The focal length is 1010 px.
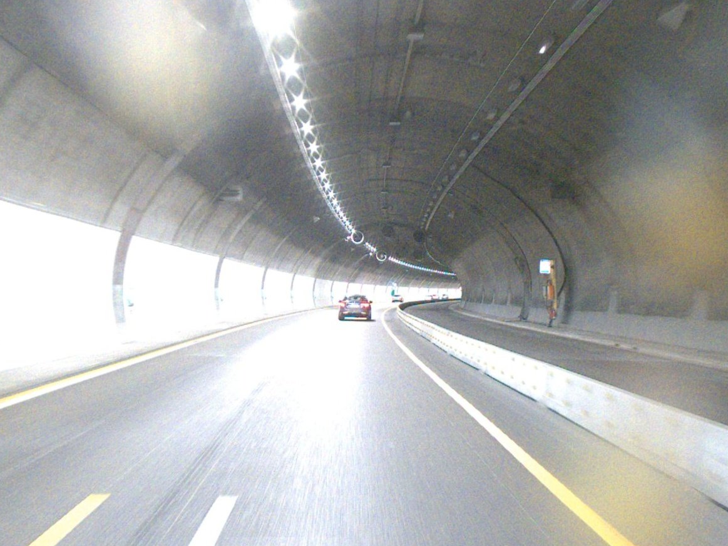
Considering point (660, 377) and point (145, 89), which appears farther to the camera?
point (145, 89)

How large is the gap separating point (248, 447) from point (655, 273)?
86.8ft

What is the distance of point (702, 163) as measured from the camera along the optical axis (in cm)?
2614

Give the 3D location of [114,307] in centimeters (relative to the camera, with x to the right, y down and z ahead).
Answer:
(-698, 92, 2824)

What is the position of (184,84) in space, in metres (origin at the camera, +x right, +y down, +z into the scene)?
(-4.18, -4.20, 23.66)

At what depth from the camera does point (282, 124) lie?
116 feet

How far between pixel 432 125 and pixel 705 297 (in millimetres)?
15508

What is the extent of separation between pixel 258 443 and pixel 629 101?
755 inches

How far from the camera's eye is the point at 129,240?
29.6 meters

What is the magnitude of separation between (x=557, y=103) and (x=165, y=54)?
1411 centimetres

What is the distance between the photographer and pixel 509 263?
66.5m

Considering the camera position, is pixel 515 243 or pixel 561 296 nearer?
pixel 561 296

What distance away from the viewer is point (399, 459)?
364 inches

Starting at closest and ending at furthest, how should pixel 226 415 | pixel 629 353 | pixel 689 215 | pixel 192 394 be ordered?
pixel 226 415 → pixel 192 394 → pixel 629 353 → pixel 689 215

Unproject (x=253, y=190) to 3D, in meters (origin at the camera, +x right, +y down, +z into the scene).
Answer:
(-4.83, -3.46, 44.35)

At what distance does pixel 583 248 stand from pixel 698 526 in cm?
3761

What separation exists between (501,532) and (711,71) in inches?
692

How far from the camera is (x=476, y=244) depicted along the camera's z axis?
257 feet

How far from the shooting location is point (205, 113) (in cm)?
2733

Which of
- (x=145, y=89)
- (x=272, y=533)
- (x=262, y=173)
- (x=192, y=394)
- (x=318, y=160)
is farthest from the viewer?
(x=318, y=160)

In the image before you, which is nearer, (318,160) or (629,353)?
(629,353)

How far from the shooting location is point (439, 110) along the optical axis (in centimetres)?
3772

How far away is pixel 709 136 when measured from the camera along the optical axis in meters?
24.5
